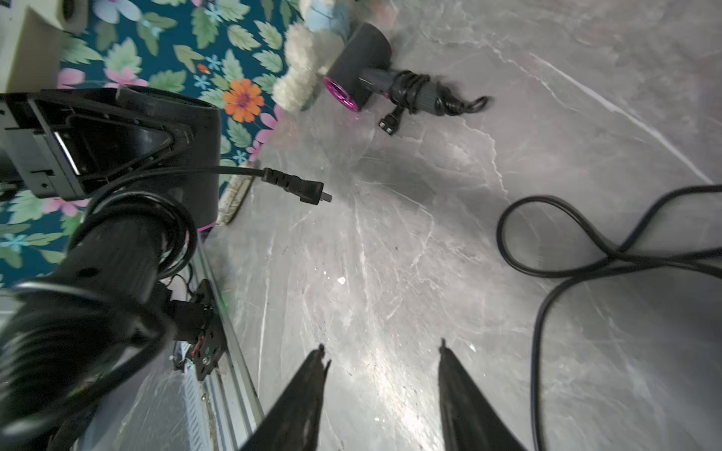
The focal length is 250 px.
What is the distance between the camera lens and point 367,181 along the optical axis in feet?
1.240

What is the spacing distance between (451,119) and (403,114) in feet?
0.281

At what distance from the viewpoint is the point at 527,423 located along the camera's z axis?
18.4 cm

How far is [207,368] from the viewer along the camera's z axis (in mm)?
422

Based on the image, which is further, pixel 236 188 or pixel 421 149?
pixel 236 188

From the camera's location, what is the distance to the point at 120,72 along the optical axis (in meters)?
0.524

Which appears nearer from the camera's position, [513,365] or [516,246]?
[513,365]

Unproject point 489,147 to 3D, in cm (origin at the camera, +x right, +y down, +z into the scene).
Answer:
(13.0, -7.5, 28.3)

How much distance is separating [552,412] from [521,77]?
0.305 meters

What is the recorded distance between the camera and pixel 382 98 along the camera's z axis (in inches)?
17.09

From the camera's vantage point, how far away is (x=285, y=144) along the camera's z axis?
585 millimetres

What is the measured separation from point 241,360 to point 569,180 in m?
0.481

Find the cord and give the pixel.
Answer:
(234, 170)

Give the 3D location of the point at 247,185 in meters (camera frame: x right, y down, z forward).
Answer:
(-0.306, -0.077, 0.615)

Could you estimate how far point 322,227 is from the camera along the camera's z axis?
40.0 centimetres

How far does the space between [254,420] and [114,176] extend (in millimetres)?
315

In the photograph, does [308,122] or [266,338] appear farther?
[308,122]

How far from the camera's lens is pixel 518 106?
0.282 meters
